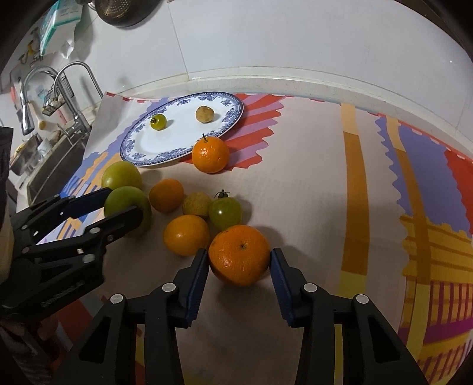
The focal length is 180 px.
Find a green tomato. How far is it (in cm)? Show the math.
Pixel: (225, 213)
Edges: (215, 226), (236, 199)
Size in pixels = sqrt((236 - 215)**2 + (226 - 199)**2) = 34 px
True size ~ 2.7 cm
Distance = focal length * true size / size in pixels = 180 * 2.7 / 34 = 14.3 cm
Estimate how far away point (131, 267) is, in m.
0.144
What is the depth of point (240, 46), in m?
0.233
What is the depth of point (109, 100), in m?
0.323
